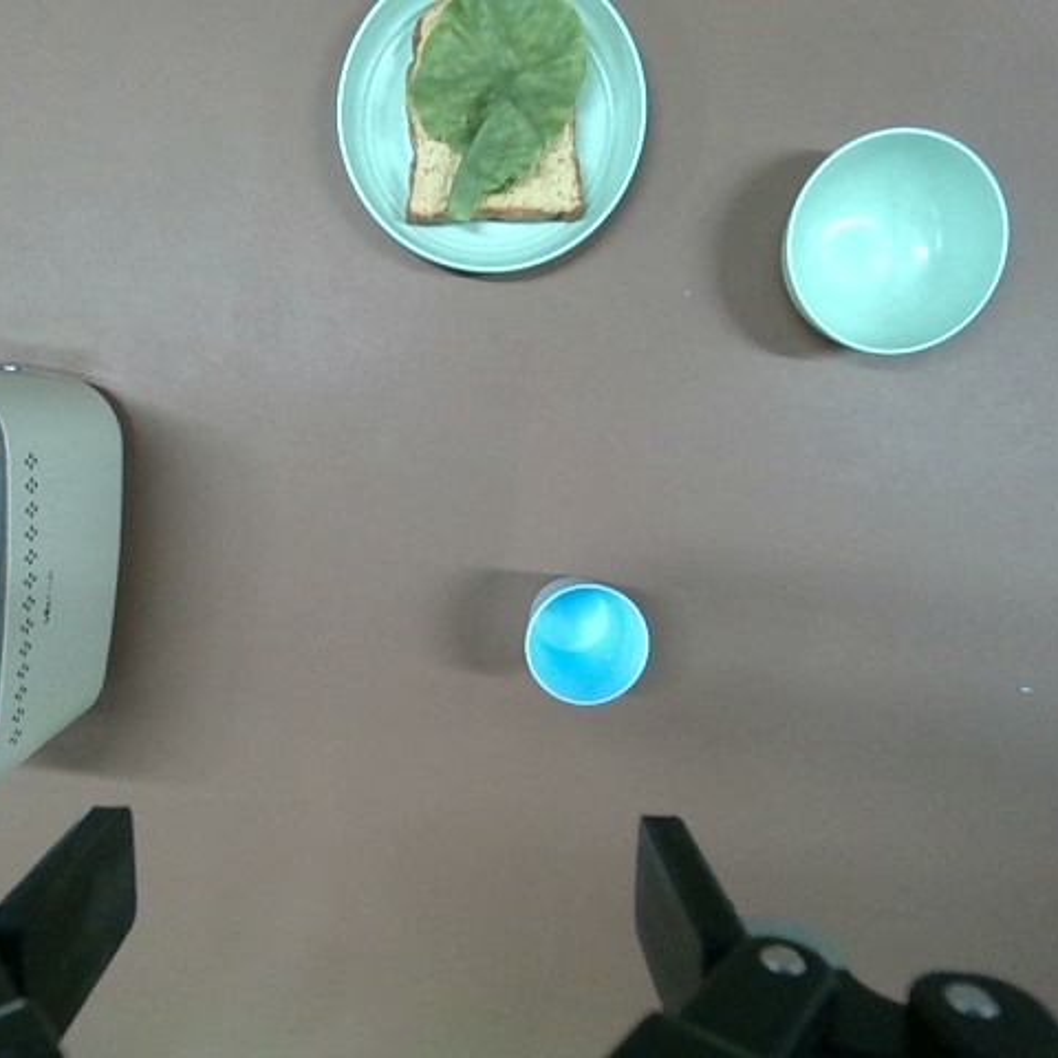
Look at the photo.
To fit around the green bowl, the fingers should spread 5.2 inches.
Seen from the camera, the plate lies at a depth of 22.0 inches.
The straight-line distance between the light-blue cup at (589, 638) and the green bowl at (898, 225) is 13.5 inches.
